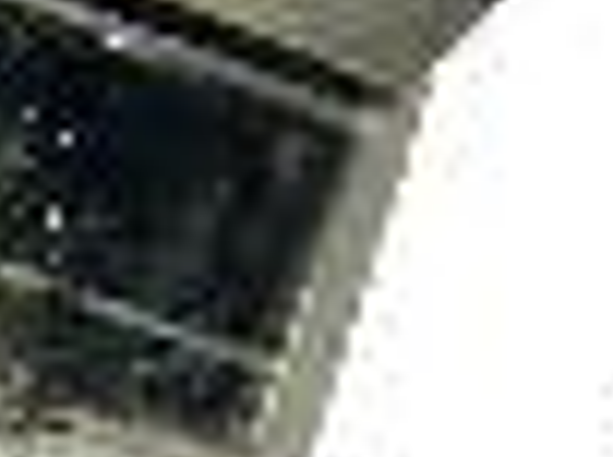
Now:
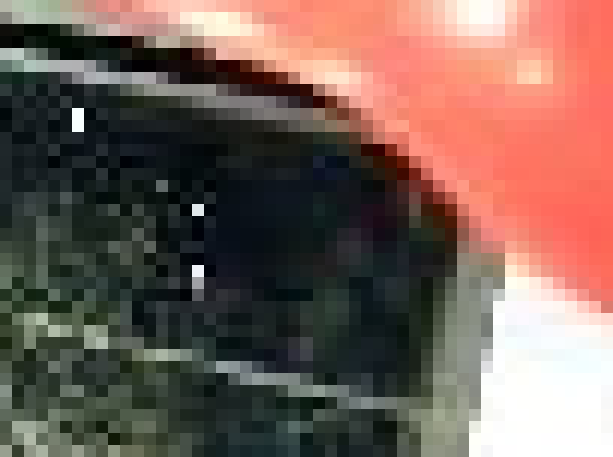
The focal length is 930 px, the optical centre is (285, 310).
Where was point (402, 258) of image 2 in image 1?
[267, 209]
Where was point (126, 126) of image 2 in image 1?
[4, 39]
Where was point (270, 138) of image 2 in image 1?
[147, 73]
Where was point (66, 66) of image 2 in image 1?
out of view
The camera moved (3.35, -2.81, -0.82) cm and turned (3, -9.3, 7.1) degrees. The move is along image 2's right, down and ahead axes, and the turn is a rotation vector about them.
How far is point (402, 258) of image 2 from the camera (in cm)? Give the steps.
In image 1: (267, 209)
Lens distortion: small
Corrected for the turn = (267, 209) rotated by (-3, 9.3, -7.1) degrees = (409, 251)
Parallax in x = 409 − 402 = 7 px, too small to triangulate
Depth ≈ 380.4 cm
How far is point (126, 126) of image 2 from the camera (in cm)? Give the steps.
In image 1: (4, 39)
Lens distortion: too large to triangulate
Depth ≈ 376.5 cm
